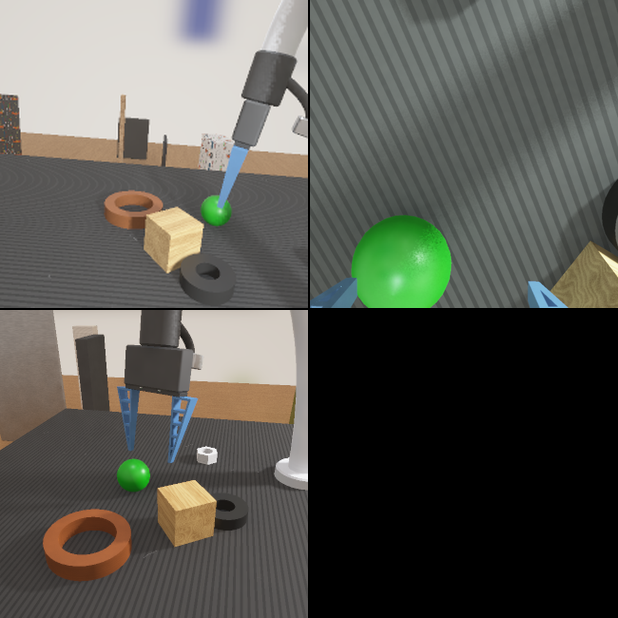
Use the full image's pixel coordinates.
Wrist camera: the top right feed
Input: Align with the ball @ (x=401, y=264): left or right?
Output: Left.
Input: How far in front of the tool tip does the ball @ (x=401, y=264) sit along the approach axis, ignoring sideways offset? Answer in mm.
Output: 15 millimeters.
